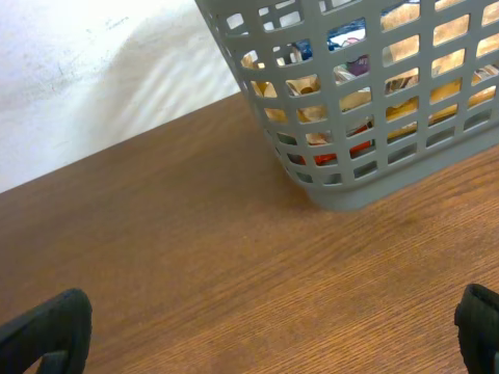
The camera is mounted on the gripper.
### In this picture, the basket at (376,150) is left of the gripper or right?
right

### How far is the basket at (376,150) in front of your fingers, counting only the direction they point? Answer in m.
0.188 m

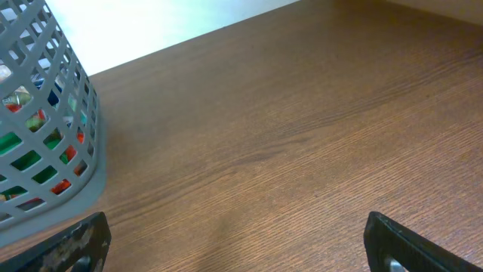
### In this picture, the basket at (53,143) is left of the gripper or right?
left

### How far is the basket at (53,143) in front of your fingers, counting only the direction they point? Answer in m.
0.136 m

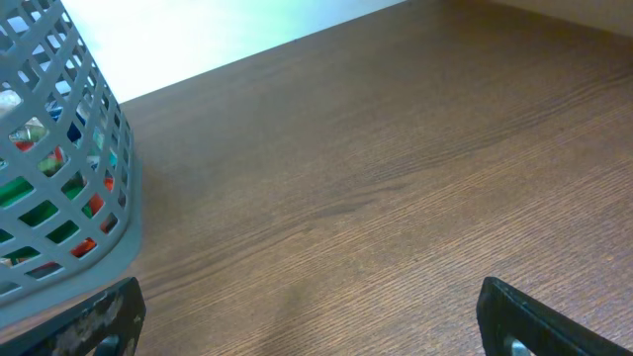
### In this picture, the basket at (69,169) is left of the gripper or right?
left

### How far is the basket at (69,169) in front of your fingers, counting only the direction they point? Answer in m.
0.132 m

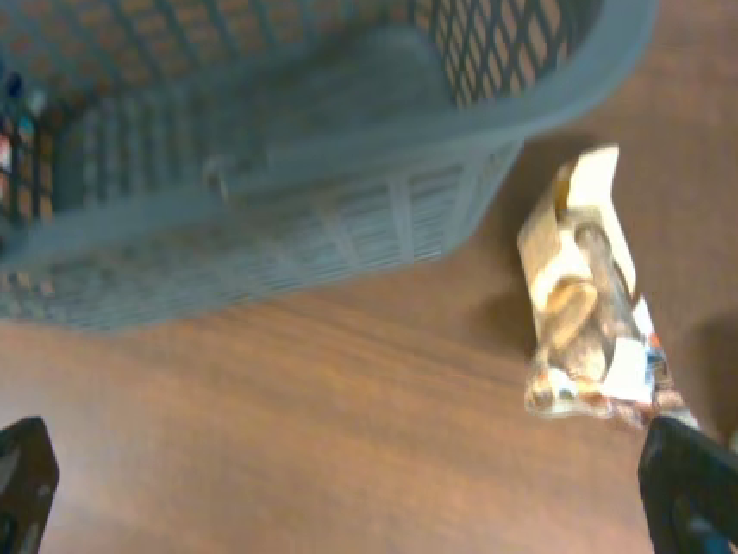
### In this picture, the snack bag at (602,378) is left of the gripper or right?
right

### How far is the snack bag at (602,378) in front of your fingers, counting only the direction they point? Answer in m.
0.237 m

